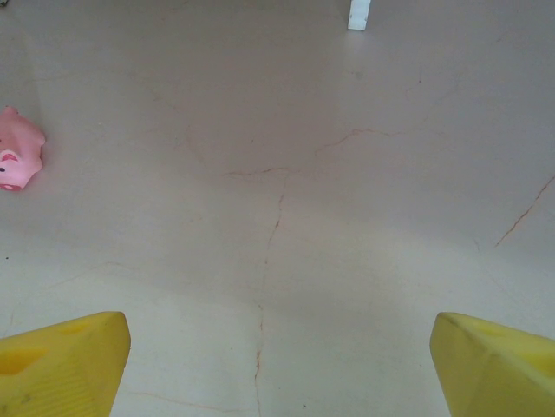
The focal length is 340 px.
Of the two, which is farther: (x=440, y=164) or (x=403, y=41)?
(x=403, y=41)

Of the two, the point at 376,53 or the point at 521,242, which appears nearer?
the point at 521,242

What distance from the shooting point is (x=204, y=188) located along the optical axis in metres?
0.211

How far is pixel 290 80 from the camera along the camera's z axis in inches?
8.96

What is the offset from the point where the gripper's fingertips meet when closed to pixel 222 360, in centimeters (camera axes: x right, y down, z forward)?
(-3.0, 4.8, 8.8)

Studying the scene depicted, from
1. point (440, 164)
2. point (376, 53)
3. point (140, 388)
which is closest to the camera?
point (140, 388)

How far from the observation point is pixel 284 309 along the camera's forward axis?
18.7 centimetres

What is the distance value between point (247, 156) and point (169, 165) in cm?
5.0

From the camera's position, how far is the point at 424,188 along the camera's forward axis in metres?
0.199

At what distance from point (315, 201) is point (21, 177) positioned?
18.3 cm

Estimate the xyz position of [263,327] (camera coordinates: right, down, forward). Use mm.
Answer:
(-7, 64, 185)

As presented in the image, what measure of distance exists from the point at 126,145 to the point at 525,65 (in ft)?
0.864

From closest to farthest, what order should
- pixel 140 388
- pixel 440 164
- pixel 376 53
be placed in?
1. pixel 140 388
2. pixel 440 164
3. pixel 376 53

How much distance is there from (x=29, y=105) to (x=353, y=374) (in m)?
0.275

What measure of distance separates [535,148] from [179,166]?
0.216 m

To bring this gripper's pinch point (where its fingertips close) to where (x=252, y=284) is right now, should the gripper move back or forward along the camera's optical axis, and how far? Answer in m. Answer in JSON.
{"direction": "forward", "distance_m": 0.098}

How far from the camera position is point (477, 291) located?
0.181 metres

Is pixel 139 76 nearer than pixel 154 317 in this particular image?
No

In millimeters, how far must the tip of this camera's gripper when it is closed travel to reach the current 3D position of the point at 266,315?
96

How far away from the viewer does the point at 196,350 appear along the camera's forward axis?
0.184 meters

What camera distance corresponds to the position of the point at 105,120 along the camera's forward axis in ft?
0.759

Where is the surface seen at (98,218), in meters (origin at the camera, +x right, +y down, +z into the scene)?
(-0.111, 0.006, 0.211)

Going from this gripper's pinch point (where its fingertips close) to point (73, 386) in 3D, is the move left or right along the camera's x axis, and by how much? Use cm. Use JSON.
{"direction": "left", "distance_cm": 4.4}

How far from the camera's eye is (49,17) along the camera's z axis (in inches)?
10.33

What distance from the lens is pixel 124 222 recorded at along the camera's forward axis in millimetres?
209

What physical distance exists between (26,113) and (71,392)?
0.239 meters

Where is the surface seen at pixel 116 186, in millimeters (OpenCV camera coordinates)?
(-102, -14, 216)
